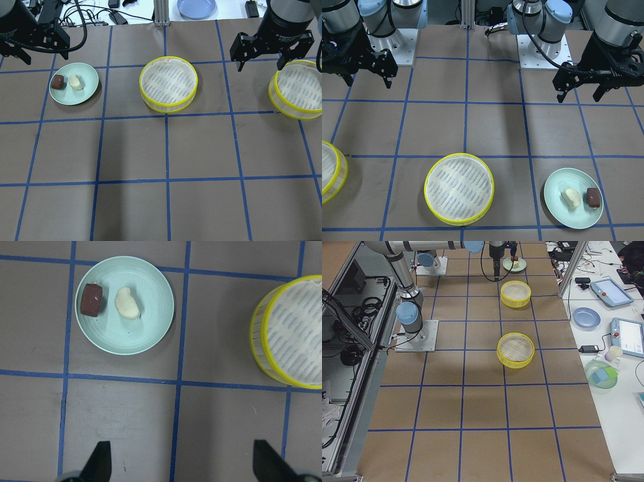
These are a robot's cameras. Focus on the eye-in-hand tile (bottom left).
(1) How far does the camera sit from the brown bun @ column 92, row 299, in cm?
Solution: About 44.9 cm from the camera.
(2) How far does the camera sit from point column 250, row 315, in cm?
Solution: About 50.1 cm from the camera.
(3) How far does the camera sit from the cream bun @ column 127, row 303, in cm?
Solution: About 45.2 cm from the camera.
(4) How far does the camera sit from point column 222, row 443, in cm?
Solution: About 50.5 cm from the camera.
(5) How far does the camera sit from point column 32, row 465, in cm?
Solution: About 49.5 cm from the camera.
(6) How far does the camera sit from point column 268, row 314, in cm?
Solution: About 43.4 cm from the camera.
